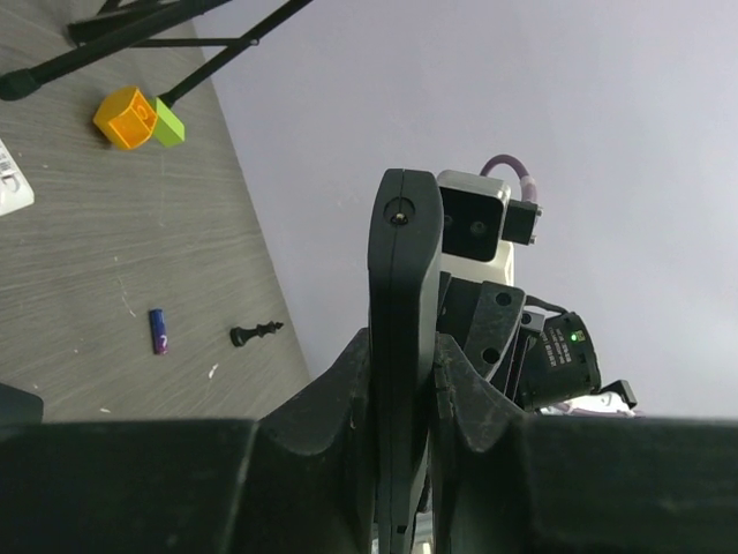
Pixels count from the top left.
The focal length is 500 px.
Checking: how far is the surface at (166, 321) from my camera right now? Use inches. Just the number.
20.0
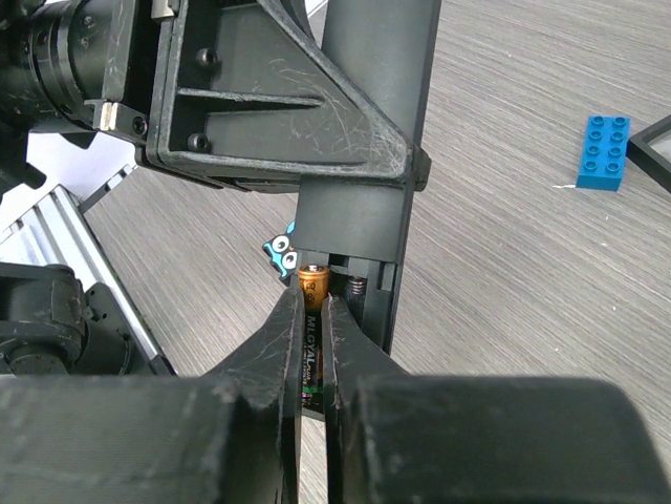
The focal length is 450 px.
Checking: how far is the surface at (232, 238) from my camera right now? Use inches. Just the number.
19.1
